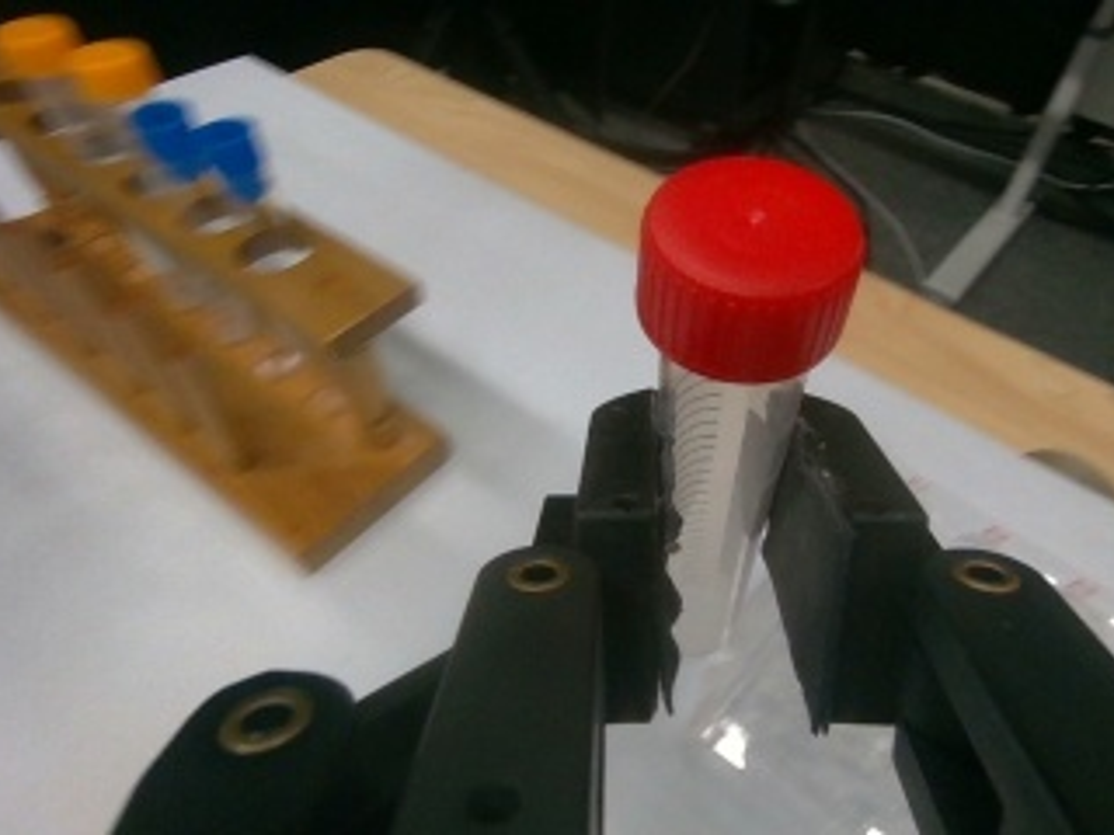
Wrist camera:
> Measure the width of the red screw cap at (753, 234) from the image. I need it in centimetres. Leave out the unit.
1.6
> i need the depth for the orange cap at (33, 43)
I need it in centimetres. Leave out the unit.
23.2
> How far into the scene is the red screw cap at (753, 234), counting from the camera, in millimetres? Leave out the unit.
56
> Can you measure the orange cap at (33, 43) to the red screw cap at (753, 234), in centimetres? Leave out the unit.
28.2
